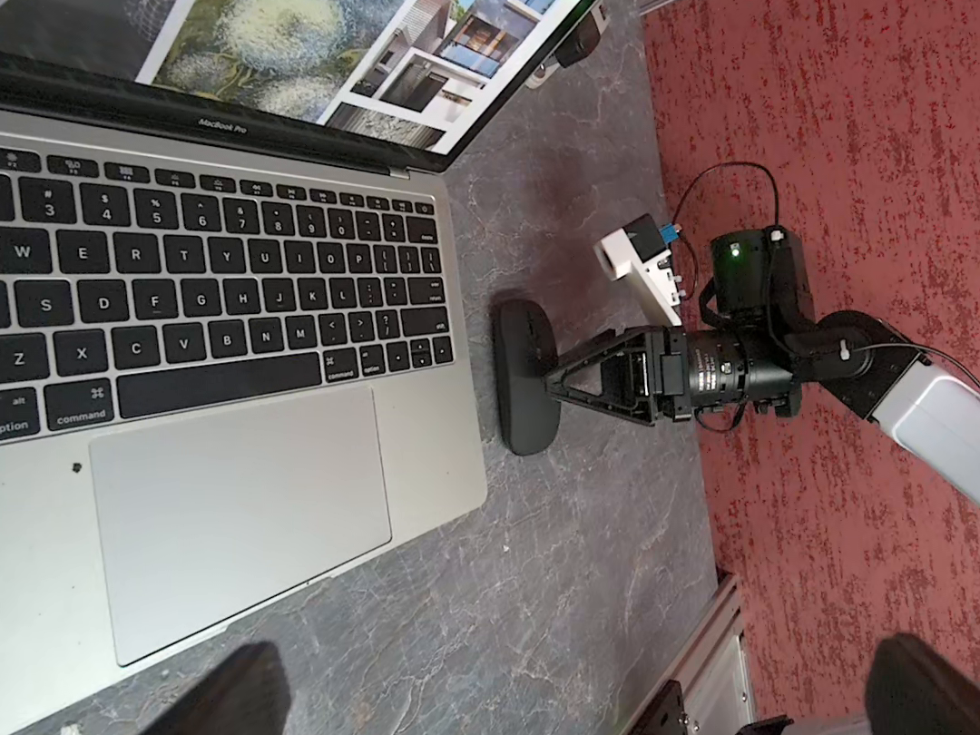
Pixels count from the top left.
To get the tool pointing straight at the laptop, which way do I go and by how much?
[1] 174 millimetres to the right and 74 millimetres up [2] 174 millimetres to the left and 74 millimetres up [3] 174 millimetres to the left and 74 millimetres down [4] 174 millimetres to the right and 74 millimetres down
[2]

In this picture, the trackpad is left of the gripper or right?
[1] right [2] left
[2]

Tell me the distance from the camera to the laptop.
[1] 236 millimetres [2] 477 millimetres [3] 335 millimetres
[1]

If the gripper moves 110 millimetres in the direction it points, is it still short of the trackpad, or not?
[1] Yes [2] No
[1]

